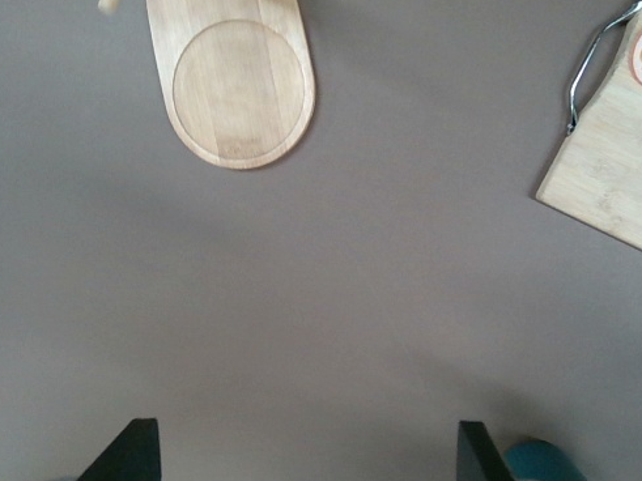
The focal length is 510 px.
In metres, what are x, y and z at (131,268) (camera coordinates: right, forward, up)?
(-0.186, 0.505, -0.028)

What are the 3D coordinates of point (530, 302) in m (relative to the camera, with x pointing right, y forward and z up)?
(0.191, 0.452, -0.057)

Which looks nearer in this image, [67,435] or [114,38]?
[114,38]

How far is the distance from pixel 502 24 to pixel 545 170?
0.13 metres

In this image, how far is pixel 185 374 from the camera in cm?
51.2

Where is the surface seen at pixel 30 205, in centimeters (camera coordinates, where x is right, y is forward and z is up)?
(-28.7, 51.1, 3.4)

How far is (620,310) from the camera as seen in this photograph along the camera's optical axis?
44.1 centimetres

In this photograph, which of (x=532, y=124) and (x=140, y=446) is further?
(x=532, y=124)

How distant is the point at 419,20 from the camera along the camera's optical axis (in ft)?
1.42

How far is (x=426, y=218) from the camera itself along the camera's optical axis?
1.495 ft

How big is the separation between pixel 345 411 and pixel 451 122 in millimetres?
290

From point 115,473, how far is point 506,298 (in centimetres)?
39.8

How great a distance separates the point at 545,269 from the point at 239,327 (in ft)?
0.96

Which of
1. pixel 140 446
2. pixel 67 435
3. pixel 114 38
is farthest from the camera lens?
pixel 67 435

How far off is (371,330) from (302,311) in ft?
0.22

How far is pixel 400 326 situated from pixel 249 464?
0.22m

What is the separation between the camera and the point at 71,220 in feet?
1.66

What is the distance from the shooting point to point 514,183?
0.44 m

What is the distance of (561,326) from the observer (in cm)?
45.1

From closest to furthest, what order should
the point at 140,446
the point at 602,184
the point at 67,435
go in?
the point at 140,446, the point at 602,184, the point at 67,435

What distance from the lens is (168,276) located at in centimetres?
50.0

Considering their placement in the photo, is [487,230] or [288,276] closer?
[487,230]

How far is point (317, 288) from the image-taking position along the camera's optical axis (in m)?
0.48
